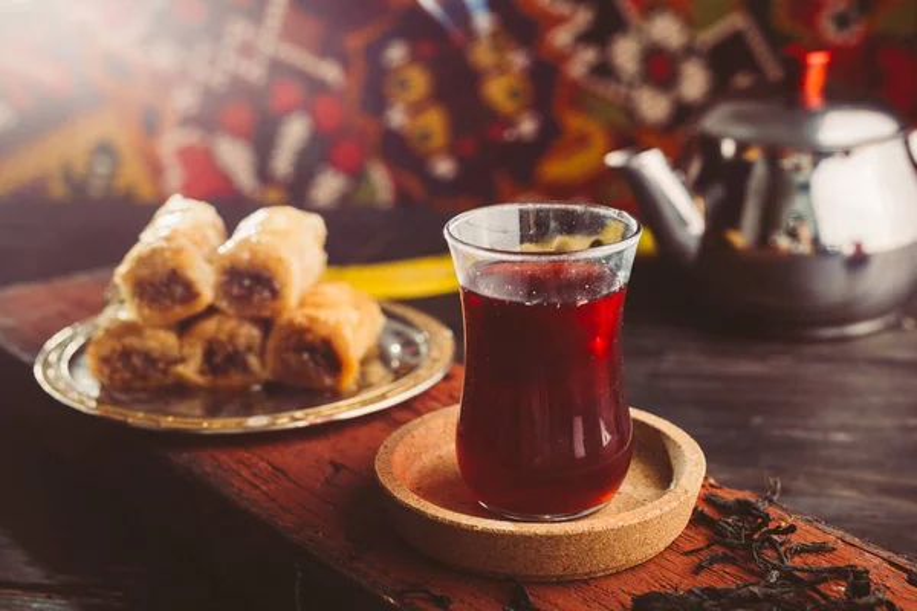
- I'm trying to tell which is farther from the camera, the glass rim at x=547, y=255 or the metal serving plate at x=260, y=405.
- The metal serving plate
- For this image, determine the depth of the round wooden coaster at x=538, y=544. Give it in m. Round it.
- 0.51 m
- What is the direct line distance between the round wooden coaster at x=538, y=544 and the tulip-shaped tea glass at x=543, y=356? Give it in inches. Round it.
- 2 in
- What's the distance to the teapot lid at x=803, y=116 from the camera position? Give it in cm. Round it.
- 76 cm
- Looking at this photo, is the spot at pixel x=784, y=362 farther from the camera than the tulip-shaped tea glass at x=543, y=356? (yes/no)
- Yes
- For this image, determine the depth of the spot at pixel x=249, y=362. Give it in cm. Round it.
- 65 cm
